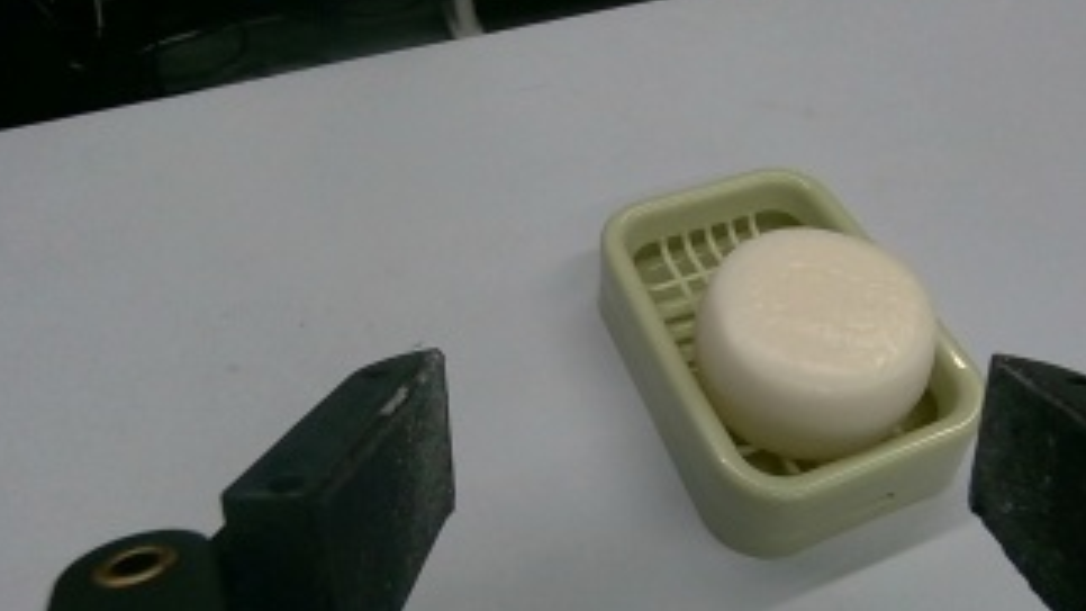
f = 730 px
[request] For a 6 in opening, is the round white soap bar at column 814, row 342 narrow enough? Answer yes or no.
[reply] Yes
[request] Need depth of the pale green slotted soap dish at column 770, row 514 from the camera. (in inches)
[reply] I'd estimate 7.5 in.
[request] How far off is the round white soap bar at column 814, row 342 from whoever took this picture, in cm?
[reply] About 19.0 cm.
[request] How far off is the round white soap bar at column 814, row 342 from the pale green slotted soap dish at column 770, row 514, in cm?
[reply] Around 4.6 cm.
